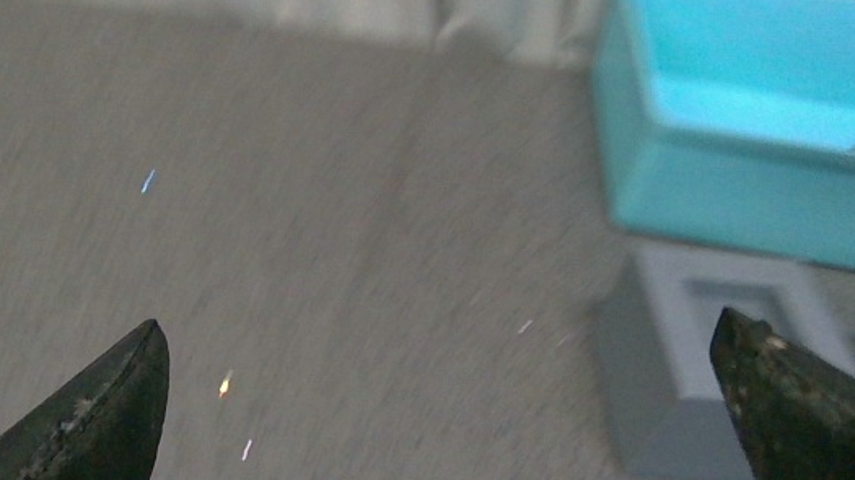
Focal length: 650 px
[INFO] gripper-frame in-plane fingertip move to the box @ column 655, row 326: right by 12.7 cm / down by 13.5 cm
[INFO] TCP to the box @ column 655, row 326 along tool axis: 16.3 cm
